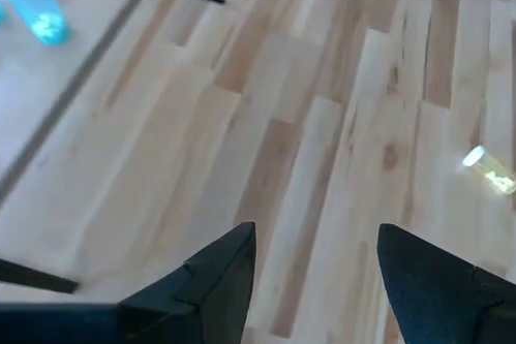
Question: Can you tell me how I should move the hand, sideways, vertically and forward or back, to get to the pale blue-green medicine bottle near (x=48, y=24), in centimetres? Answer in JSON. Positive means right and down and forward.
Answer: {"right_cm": -17.6, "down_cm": -7.9, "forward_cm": 14.9}

